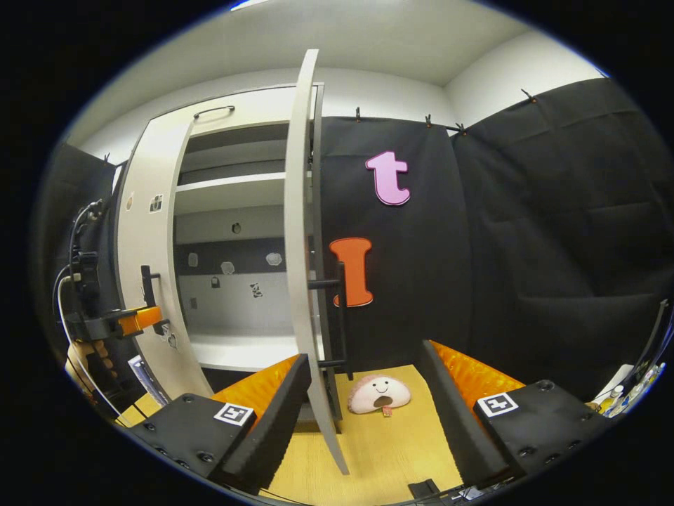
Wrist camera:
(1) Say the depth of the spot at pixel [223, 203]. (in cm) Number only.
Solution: 27.4
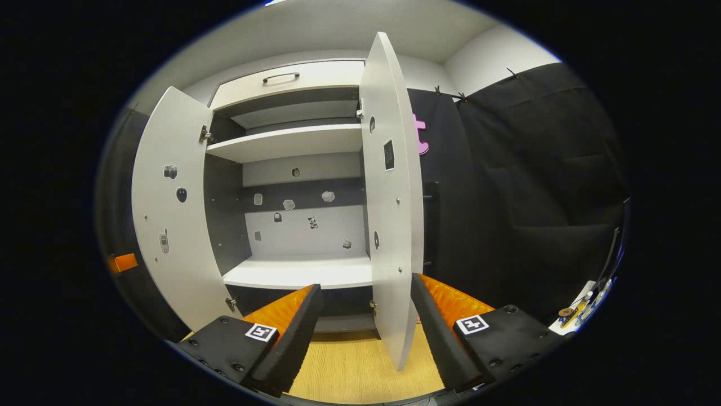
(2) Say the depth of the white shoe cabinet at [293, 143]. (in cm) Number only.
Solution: 22.7
